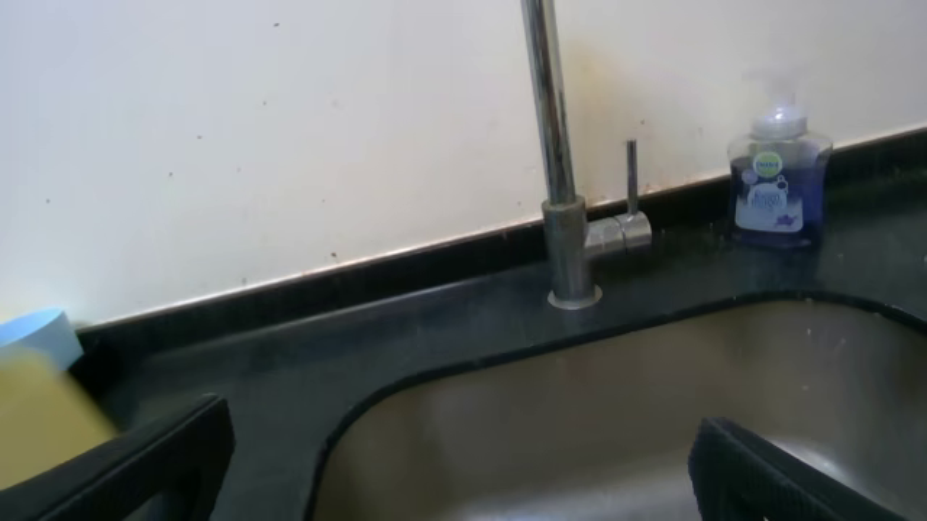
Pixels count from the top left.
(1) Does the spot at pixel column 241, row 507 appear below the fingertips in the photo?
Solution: Yes.
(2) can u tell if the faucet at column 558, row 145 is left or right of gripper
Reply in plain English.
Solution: Right, judging by the image.
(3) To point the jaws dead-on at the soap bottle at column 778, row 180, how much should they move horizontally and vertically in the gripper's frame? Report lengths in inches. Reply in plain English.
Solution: Shift 10.2 inches to the right and 2.0 inches down.
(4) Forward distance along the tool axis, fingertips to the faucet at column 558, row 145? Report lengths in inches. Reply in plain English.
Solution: Looks like 11.1 inches.
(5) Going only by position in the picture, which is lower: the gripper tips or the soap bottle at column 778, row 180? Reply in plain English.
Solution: In the picture, the gripper tips appear lower than the soap bottle at column 778, row 180.
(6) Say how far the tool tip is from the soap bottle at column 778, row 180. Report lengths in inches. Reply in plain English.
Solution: Something like 16.1 inches.
